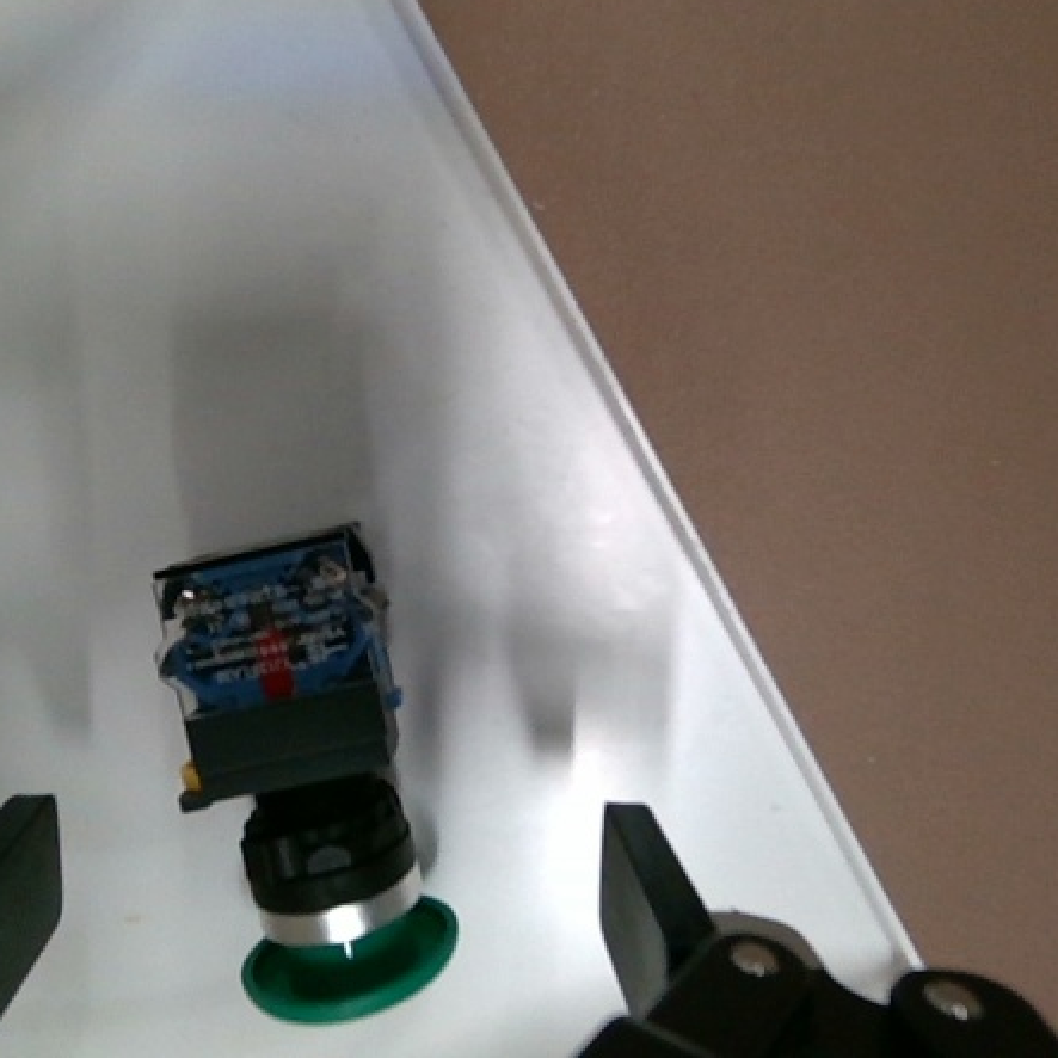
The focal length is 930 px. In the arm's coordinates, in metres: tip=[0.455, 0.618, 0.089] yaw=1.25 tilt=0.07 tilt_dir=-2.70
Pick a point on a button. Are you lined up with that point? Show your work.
Button: at (302, 734)
Spot straight below the gripper: (339, 824)
Error right in the image ~ -0.004 m
Error up in the image ~ 0.021 m
Image right, in the arm's axes = (cos(yaw), sin(yaw)) = (cos(1.25), sin(1.25)) = (0.315, 0.949)
Image up, in the arm's axes = (-sin(yaw), cos(yaw)) = (-0.949, 0.315)
Move = error right * image right + error up * image up = -0.004 * (0.315, 0.949) + 0.021 * (-0.949, 0.315) = (-0.021, 0.003) m
Goal = tip + move = (0.455, 0.618) + (-0.021, 0.003) = (0.434, 0.621) m
Distance to move = sqrt((-0.021)**2 + 0.003**2) = 0.021 m
Lined up (within 0.02 m)? 0.021 >= 0.02, so no
